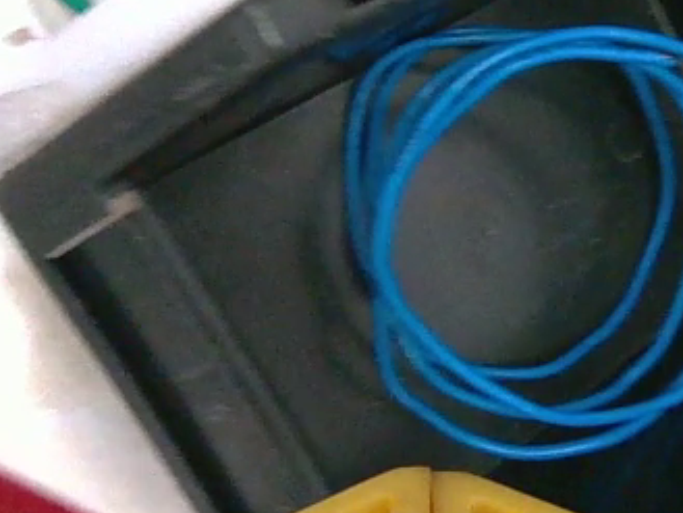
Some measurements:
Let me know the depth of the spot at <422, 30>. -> About 0.177 m.
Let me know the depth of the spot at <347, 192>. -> About 0.184 m.
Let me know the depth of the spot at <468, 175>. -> About 0.198 m.
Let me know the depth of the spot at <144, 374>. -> About 0.146 m.
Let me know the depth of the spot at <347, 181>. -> About 0.184 m.
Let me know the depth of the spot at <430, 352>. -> About 0.172 m.
